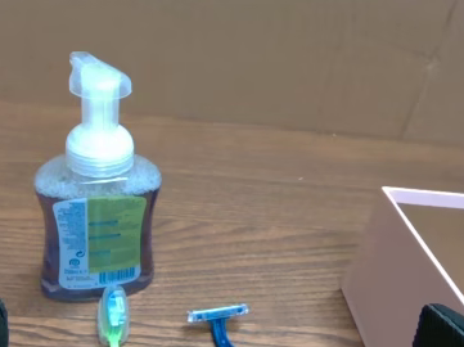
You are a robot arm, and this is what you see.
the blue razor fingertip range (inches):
8.3
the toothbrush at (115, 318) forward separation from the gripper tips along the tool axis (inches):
5.3
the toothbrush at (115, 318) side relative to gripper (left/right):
left
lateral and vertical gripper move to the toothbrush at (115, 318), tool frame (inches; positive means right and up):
-2.6, -5.4
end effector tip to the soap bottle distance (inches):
7.1
